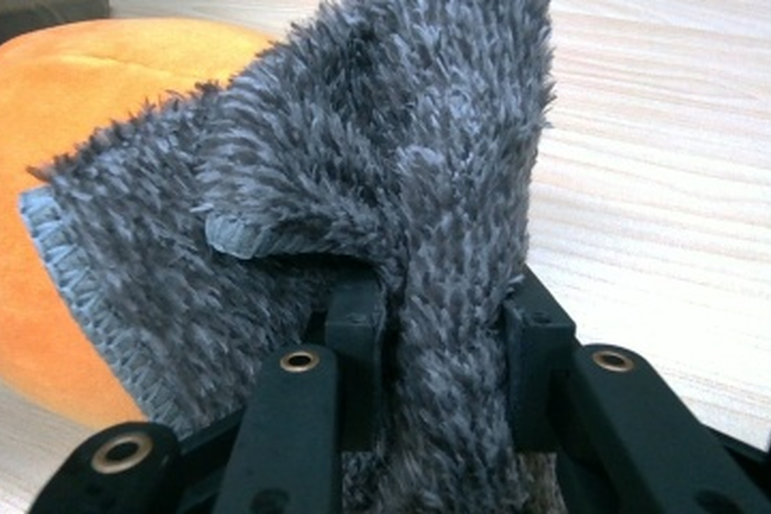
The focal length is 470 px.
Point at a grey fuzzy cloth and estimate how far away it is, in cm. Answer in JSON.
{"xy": [356, 153], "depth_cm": 9.0}
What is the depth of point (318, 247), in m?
0.089
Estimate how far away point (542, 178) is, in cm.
21.2
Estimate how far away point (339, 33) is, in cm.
9.0
